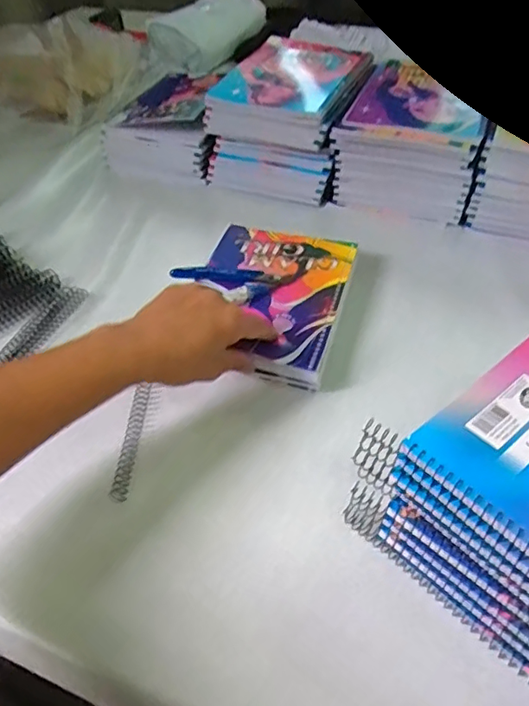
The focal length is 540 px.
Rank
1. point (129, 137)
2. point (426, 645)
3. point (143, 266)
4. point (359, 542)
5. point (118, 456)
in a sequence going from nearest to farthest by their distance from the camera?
point (426, 645), point (359, 542), point (118, 456), point (143, 266), point (129, 137)

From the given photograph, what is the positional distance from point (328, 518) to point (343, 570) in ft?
0.125

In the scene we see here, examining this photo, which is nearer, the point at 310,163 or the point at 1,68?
the point at 310,163

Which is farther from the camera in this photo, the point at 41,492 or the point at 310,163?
the point at 310,163

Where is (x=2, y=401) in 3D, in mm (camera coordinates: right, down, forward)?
(-150, 28, 308)

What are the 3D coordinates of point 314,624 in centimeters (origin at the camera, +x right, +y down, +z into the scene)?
(3.2, 17.2, 34.2)

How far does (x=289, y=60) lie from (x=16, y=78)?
0.394 m

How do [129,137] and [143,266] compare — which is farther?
[129,137]

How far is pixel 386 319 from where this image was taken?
0.540 meters

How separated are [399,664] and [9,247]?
0.559 m

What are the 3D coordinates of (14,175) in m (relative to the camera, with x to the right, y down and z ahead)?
(-0.351, -0.249, 0.754)

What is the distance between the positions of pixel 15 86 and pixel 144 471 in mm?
649

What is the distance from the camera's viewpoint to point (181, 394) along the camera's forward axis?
18.51 inches

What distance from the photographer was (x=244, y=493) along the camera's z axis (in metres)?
0.406

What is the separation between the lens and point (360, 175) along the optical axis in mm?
635

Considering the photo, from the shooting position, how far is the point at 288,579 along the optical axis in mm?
361

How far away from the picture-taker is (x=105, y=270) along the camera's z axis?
60.0 centimetres

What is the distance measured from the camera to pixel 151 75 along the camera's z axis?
0.891 meters

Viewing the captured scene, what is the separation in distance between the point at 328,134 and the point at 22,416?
0.461 meters

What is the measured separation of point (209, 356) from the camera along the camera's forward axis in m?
0.401

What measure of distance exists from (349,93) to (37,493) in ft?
1.806

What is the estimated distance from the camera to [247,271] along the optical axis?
0.542 meters

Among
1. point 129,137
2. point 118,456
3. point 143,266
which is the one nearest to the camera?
point 118,456
